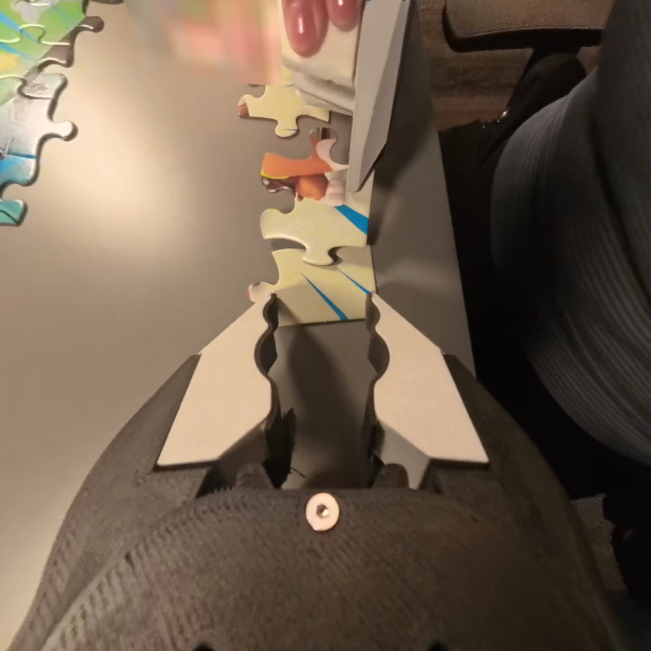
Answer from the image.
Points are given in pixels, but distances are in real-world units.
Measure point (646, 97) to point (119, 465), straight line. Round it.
I'd say 0.24 m.
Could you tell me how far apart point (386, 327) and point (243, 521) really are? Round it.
approx 0.08 m
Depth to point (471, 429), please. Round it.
I'd say 0.07 m.
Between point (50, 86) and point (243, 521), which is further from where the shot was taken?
Looks like point (50, 86).
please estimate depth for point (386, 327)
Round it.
Around 0.11 m.
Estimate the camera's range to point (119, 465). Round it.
Its depth is about 0.06 m.
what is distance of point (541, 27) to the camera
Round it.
The depth is 0.29 m.
